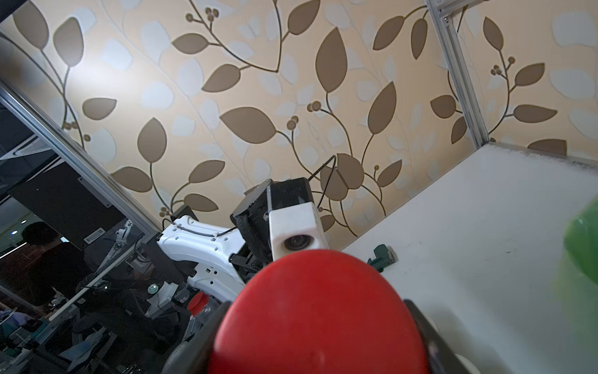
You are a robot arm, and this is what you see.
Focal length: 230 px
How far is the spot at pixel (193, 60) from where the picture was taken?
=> 62.7 centimetres.
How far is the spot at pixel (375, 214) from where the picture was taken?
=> 82.1 centimetres.
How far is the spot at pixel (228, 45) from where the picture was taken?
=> 62.2 centimetres.
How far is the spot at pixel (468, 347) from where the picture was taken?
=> 38.2 centimetres.
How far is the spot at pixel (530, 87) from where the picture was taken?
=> 52.7 centimetres.
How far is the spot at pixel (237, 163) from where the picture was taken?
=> 71.8 centimetres.
